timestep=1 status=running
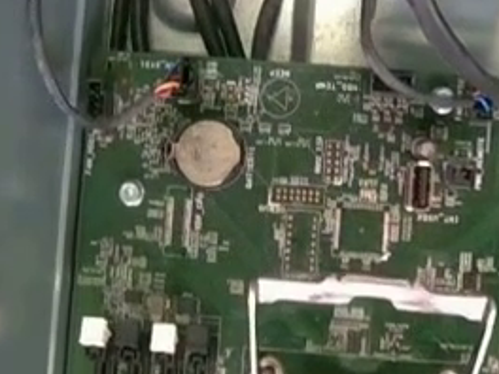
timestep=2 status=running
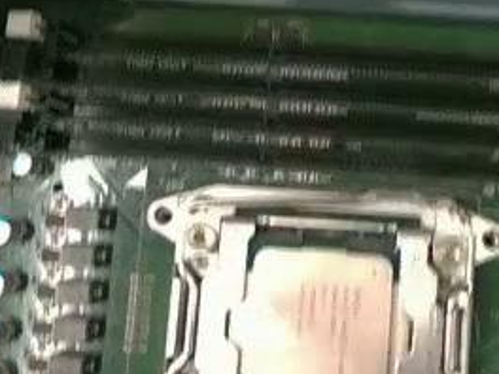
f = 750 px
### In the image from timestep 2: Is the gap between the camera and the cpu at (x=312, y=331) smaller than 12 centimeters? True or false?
False.

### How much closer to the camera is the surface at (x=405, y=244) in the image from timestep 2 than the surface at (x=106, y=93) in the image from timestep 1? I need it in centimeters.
3.5

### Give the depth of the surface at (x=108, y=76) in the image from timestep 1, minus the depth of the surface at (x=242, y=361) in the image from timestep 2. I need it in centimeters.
3.2

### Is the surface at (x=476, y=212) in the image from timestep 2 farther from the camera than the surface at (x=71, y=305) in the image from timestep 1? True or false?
False.

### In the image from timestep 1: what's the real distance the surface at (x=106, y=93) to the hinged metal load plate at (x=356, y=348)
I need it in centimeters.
11.1

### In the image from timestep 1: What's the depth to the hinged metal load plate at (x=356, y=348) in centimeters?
23.2

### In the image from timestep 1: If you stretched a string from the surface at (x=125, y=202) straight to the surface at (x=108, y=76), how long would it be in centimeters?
4.0

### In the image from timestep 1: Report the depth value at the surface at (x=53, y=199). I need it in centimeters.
23.0

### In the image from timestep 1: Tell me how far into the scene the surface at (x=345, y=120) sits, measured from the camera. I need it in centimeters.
23.1

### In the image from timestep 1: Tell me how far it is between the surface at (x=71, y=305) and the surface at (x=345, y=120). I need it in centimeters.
10.3

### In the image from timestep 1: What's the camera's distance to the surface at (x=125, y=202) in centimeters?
24.1

